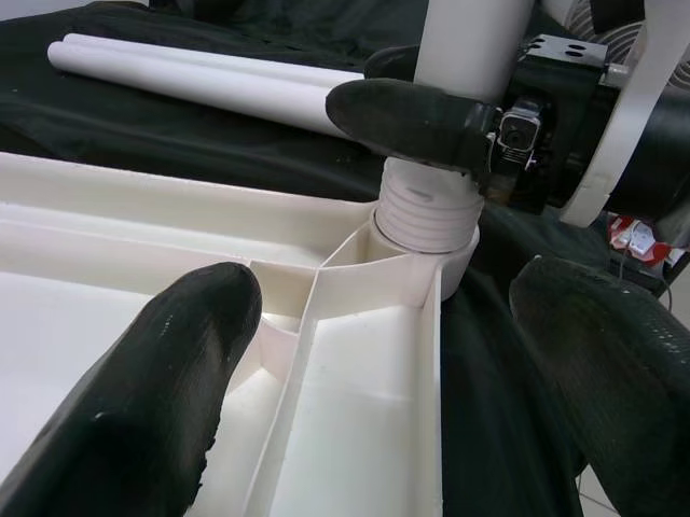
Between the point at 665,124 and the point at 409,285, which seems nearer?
the point at 665,124

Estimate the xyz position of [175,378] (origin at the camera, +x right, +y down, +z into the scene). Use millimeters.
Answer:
(-25, 18, 63)

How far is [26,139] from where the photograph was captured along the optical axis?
34.9cm

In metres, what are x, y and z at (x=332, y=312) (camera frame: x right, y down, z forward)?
(-0.009, 0.029, 0.223)

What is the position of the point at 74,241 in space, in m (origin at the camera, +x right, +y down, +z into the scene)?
(-0.135, -0.006, 0.213)

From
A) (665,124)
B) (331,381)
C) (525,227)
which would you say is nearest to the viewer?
(665,124)

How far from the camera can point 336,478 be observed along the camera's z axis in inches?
6.56

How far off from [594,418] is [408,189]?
0.144 metres

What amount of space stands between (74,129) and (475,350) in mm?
353

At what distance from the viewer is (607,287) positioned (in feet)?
0.256

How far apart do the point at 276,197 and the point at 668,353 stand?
210 mm

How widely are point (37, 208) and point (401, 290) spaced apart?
0.756 feet

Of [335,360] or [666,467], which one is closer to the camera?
[666,467]

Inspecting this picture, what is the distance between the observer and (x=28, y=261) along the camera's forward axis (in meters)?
0.227

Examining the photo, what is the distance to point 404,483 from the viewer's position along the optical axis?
0.165 meters

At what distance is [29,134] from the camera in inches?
13.88

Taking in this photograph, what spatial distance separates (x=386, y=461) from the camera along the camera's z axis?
0.565ft

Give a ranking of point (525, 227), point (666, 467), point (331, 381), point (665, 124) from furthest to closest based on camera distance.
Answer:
point (525, 227) > point (331, 381) > point (665, 124) > point (666, 467)

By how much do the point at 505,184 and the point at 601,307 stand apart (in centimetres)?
8.7

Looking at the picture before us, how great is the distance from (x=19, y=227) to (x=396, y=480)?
0.691 ft

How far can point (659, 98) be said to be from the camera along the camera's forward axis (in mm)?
134

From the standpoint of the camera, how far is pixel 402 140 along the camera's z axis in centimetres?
15.5

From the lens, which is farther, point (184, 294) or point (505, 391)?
point (505, 391)
